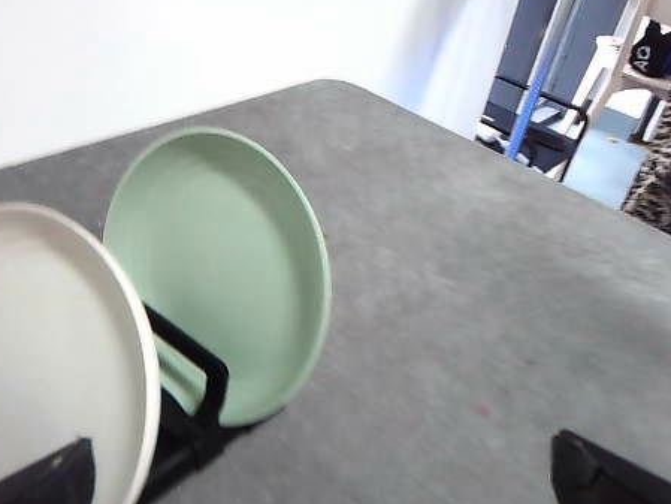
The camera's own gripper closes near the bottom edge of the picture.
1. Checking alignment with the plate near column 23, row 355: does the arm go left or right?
Left.
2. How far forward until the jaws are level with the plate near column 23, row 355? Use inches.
About 10.6 in.
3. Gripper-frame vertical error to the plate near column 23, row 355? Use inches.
Down 3.6 in.
